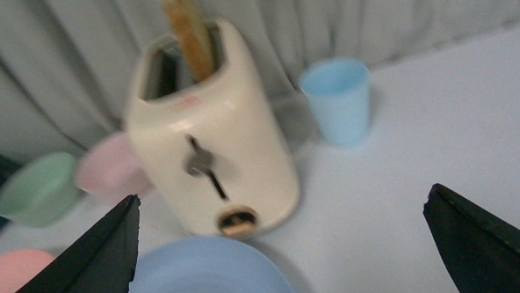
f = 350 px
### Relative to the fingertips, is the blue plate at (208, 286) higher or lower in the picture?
lower

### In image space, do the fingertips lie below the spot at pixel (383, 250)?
no

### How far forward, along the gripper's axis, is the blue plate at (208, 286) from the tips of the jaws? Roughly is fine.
146 millimetres

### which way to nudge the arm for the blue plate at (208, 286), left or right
left

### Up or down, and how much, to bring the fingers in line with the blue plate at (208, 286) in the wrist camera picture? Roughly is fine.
256 millimetres down

